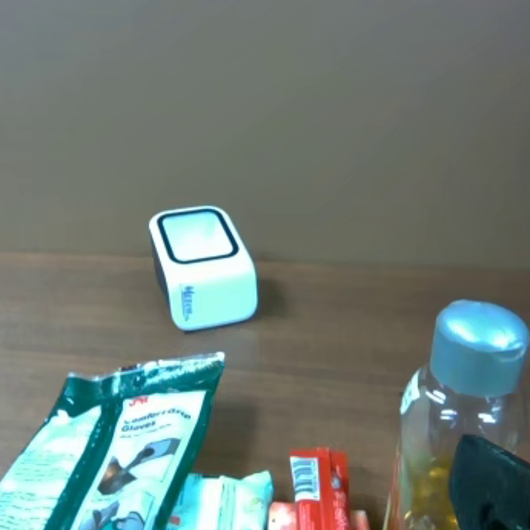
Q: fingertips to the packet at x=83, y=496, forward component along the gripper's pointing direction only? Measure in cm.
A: Still 13.9cm.
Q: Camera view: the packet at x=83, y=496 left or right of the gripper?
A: Left, that's it.
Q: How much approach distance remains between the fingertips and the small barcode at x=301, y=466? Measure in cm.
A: 14.4cm ahead.
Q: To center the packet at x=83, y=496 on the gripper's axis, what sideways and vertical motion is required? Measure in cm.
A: It's 7.5cm left and 16.9cm down.
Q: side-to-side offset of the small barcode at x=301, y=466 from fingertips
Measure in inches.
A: Around 2.1in right.
